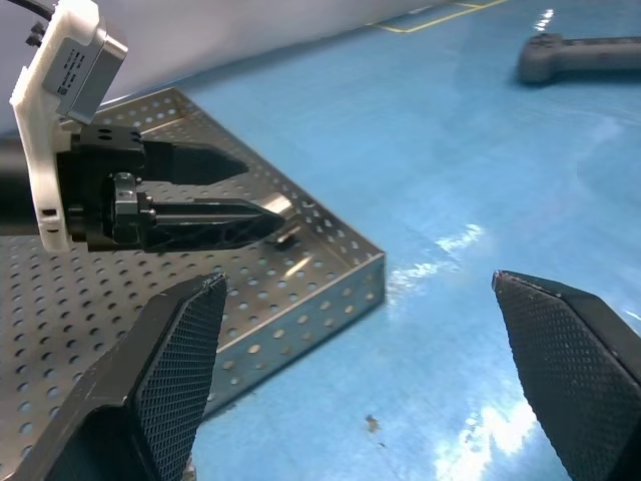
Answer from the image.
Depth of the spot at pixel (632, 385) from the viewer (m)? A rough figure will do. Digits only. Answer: 0.06
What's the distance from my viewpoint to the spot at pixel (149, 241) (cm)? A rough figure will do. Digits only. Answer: 21
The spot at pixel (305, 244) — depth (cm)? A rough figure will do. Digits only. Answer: 31
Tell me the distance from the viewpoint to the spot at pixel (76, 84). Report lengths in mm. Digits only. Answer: 172
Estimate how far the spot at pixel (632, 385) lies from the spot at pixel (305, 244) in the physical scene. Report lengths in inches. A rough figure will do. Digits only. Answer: 10
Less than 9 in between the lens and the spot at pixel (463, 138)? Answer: no
